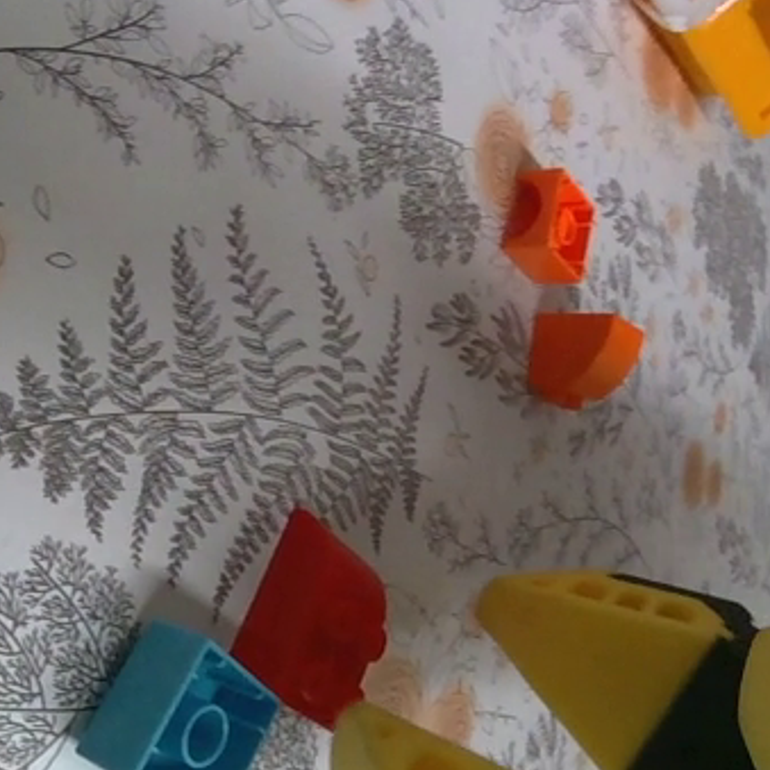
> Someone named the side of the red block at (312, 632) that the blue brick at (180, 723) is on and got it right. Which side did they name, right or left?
Left
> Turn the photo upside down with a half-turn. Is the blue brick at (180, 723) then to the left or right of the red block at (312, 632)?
Right
